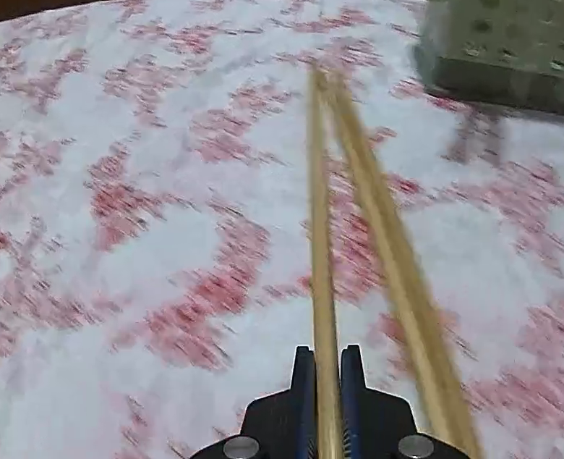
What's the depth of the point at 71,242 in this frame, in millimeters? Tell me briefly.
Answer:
159 mm.
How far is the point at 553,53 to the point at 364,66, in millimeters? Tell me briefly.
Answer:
109 mm or so.
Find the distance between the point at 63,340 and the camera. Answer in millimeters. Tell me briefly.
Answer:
Around 133 mm.
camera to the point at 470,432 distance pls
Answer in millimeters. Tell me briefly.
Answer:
113 mm from the camera.
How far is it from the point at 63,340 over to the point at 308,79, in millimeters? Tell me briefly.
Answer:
It comes to 174 mm.
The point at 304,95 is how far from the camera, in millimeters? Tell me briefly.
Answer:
Around 219 mm.
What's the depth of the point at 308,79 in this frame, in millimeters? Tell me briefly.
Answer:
Roughly 230 mm.
